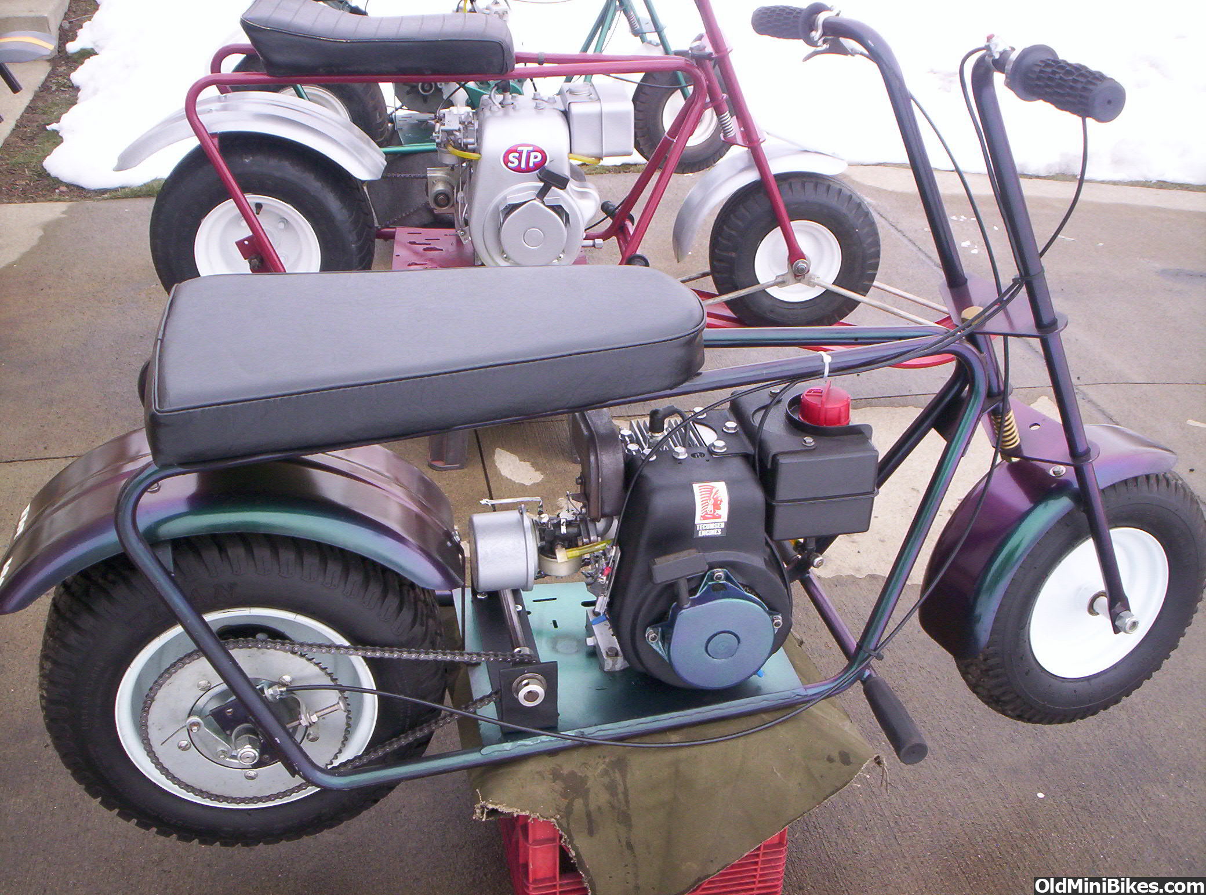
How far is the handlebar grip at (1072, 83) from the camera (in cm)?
114.5
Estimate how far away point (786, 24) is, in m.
1.413
